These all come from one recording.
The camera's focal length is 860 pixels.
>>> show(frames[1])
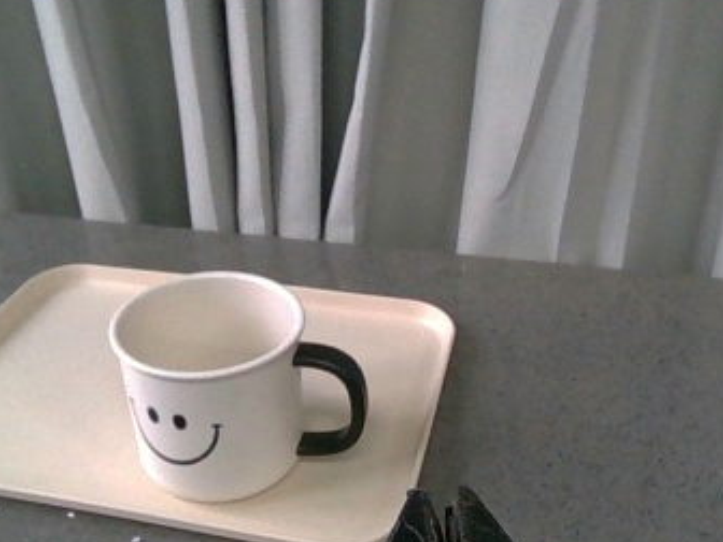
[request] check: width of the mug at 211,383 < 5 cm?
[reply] no
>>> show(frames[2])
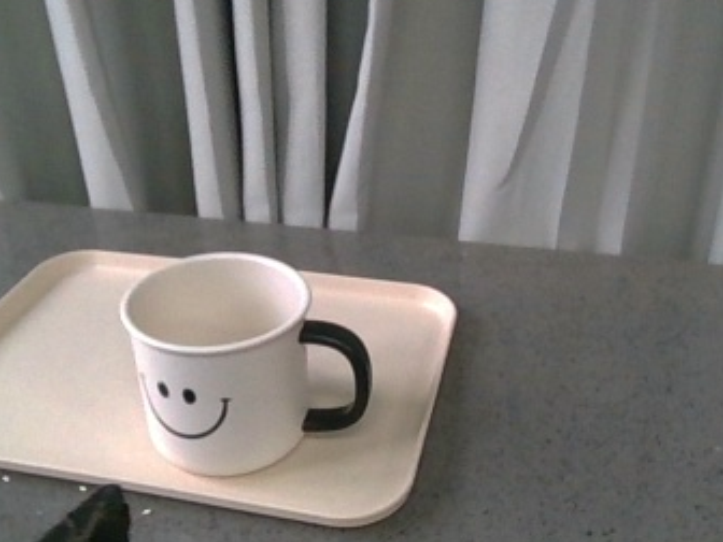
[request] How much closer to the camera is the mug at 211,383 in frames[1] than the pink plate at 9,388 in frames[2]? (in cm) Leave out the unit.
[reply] 13
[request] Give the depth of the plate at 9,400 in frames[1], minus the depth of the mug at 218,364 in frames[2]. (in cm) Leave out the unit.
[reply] 12
